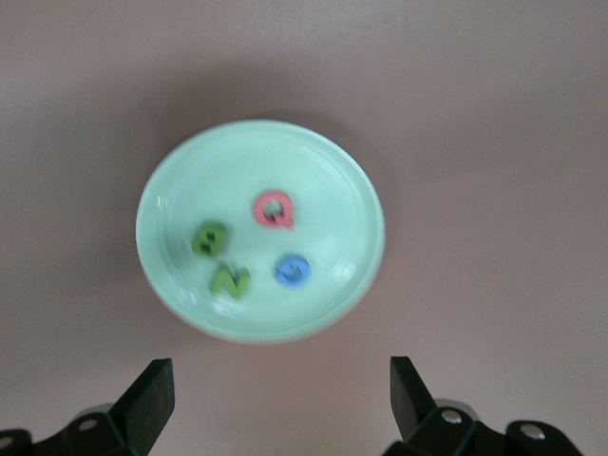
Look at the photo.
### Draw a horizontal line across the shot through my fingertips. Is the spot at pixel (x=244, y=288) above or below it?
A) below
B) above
B)

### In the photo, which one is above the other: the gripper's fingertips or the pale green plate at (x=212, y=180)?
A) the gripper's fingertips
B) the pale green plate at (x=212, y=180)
B)

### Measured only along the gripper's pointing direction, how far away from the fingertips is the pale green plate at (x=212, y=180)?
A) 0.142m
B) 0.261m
A)

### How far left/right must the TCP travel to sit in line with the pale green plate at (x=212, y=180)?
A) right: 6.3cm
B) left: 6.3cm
B)

